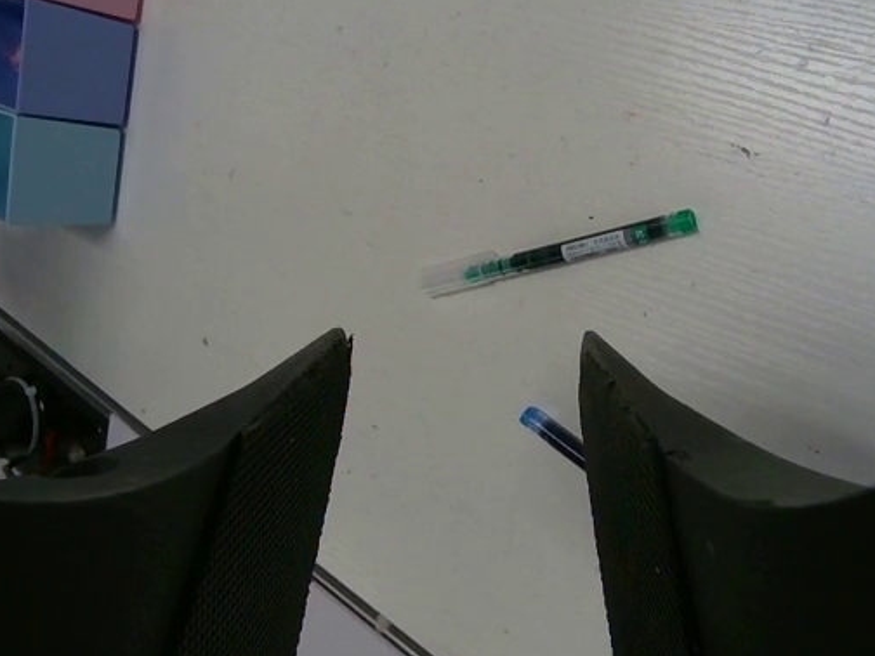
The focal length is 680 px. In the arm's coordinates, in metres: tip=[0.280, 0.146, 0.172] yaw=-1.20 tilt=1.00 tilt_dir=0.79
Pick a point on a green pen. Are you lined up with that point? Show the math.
Green pen: at (474, 271)
Going straight down, the gripper lands at: (683, 304)
Offset right in the image ≈ -0.100 m
Offset up in the image ≈ 0.012 m
Image right, in the arm's axes = (cos(yaw), sin(yaw)) = (cos(-1.20), sin(-1.20)) = (0.362, -0.932)
Image up, in the arm's axes = (-sin(yaw), cos(yaw)) = (0.932, 0.362)
Move = offset right * image right + offset up * image up = -0.100 * (0.362, -0.932) + 0.012 * (0.932, 0.362) = (-0.025, 0.098) m
Target = tip + move = (0.280, 0.146) + (-0.025, 0.098) = (0.255, 0.244) m
Length of the move = sqrt((-0.025)^2 + 0.098^2) = 0.101 m
Lined up (within 0.02 m)? 0.101 >= 0.02, so no
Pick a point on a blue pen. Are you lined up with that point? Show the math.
Blue pen: at (535, 419)
Going straight down, the gripper lands at: (683, 304)
Offset right in the image ≈ -0.068 m
Offset up in the image ≈ -0.056 m
Image right, in the arm's axes = (cos(yaw), sin(yaw)) = (cos(-1.20), sin(-1.20)) = (0.362, -0.932)
Image up, in the arm's axes = (-sin(yaw), cos(yaw)) = (0.932, 0.362)
Move = offset right * image right + offset up * image up = -0.068 * (0.362, -0.932) + (-0.056) * (0.932, 0.362) = (-0.077, 0.043) m
Target = tip + move = (0.280, 0.146) + (-0.077, 0.043) = (0.203, 0.189) m
Length of the move = sqrt((-0.077)^2 + 0.043^2) = 0.088 m
Lined up (within 0.02 m)? 0.088 >= 0.02, so no
